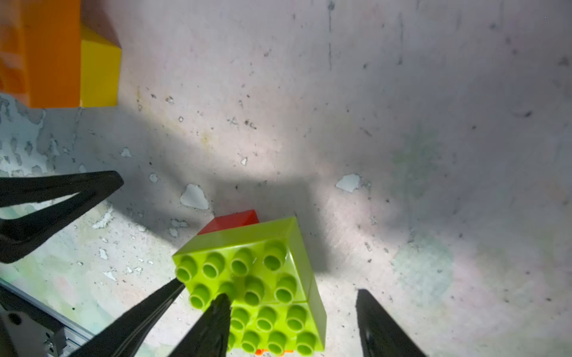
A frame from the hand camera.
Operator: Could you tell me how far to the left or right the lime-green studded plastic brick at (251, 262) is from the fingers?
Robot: Left by 1.7 cm
